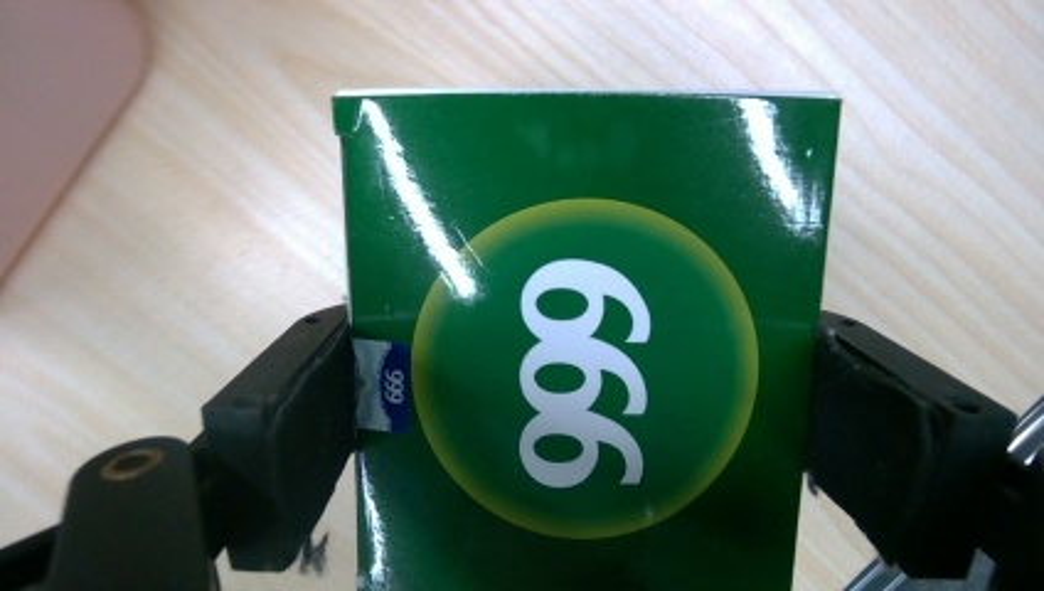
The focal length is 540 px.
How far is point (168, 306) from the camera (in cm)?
20.4
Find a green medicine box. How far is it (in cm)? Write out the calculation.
Location: (589, 227)
Opposite edges: (360, 342), (811, 342)
Span in pixels = 811 − 360 = 451 px
Real span ≈ 7.2 cm
Distance = focal length × real span / span in pixels = 540 × 7.2 / 451 = 8.6 cm
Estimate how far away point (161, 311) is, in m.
0.204
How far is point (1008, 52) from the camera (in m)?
0.184
